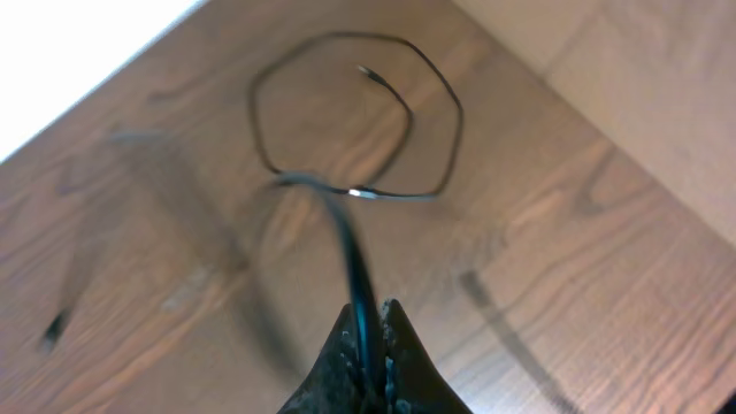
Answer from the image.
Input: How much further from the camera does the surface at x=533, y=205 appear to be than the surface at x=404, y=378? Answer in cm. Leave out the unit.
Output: 38.2
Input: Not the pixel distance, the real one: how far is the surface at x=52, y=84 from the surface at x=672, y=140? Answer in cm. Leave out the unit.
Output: 73.5
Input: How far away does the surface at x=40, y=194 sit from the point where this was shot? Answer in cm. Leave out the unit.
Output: 49.0
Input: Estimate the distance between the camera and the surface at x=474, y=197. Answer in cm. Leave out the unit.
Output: 45.3
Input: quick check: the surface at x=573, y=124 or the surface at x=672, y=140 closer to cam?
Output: surface at x=672, y=140
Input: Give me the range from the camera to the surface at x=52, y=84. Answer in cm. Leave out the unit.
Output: 47.0
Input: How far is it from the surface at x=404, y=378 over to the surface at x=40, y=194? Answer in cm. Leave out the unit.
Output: 61.1
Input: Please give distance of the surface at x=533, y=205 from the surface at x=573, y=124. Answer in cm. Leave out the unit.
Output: 11.7
